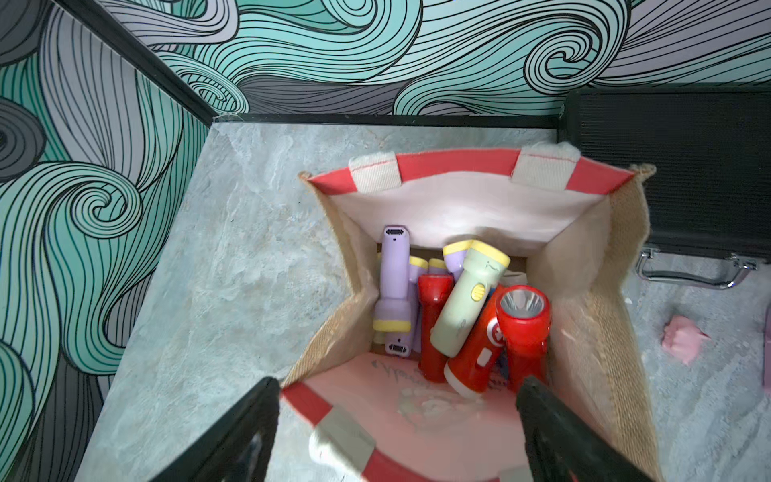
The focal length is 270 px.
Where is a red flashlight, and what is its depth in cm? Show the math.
Pixel: (523, 308)
Edges: (506, 340), (548, 334)
Apparent size = √((548 - 506)² + (340 - 334)²) = 42 px
Physical size ≈ 3.8 cm
Depth = focal length · physical size / apparent size = 270 · 3.8 / 42 = 24.4 cm
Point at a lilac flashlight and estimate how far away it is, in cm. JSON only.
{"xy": [400, 342], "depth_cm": 34.5}
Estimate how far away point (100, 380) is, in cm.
49.6
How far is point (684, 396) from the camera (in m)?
0.324
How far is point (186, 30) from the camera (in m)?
0.448
